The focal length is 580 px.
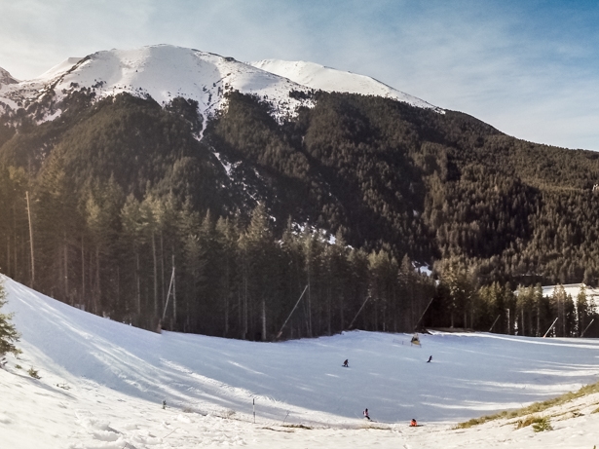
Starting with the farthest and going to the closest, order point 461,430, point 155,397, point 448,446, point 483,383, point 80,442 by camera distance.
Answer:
1. point 483,383
2. point 155,397
3. point 461,430
4. point 448,446
5. point 80,442

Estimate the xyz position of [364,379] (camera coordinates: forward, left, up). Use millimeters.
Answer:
(41617, -3806, -10410)

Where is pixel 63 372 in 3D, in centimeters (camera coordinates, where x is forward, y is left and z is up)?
(2454, 1062, -663)

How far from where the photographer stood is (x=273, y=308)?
6980 cm

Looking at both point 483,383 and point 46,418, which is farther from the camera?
point 483,383

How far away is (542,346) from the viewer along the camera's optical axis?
3064 inches

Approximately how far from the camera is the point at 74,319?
33641 mm

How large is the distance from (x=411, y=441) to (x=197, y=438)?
6.05 meters

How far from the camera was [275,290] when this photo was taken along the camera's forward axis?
69918 mm

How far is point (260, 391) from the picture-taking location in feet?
109

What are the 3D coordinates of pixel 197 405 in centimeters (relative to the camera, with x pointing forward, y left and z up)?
(2628, 489, -820)

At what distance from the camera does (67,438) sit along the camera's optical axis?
10.2 m

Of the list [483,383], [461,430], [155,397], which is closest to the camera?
[461,430]

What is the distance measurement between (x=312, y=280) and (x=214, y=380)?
145ft

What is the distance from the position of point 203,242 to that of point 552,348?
43723 mm

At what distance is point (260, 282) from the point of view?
225 feet

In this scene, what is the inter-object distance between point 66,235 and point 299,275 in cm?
2991

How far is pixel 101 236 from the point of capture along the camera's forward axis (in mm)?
57007

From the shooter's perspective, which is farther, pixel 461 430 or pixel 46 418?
pixel 461 430

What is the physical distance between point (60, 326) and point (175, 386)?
734cm

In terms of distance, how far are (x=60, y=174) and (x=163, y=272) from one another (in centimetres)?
1525

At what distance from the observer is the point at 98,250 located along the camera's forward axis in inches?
2239

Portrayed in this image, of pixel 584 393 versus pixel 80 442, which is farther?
pixel 584 393
